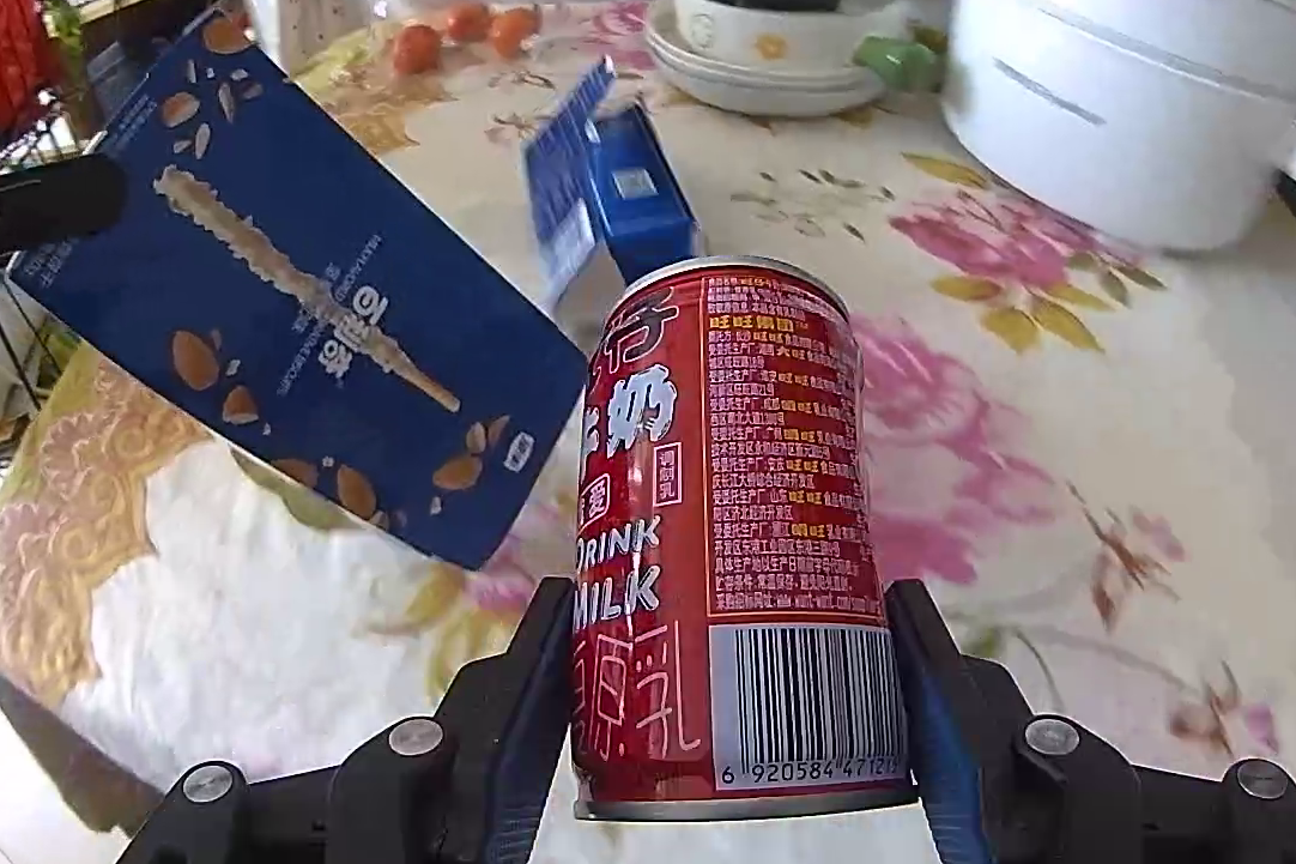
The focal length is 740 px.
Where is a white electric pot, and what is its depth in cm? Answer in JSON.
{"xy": [1139, 54], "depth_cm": 27.4}
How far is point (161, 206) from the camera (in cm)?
13.8
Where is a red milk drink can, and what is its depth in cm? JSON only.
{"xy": [733, 665], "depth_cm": 8.5}
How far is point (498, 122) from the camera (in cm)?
43.6
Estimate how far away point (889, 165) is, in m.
0.40
